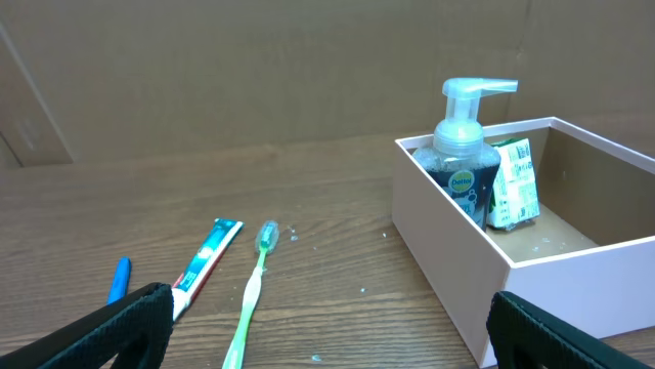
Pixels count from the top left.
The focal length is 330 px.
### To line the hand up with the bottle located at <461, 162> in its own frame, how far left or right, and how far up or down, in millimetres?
Go 120 millimetres right and 41 millimetres down.

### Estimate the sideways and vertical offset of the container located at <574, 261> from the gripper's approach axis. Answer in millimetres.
It's 144 millimetres right and 52 millimetres down.

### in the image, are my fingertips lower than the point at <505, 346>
No.

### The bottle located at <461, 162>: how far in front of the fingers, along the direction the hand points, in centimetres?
The bottle located at <461, 162> is 20.9 centimetres ahead.

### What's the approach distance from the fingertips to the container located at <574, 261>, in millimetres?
About 82 millimetres, forward only.

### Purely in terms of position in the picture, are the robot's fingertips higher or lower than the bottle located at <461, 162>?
The robot's fingertips are lower in the picture.

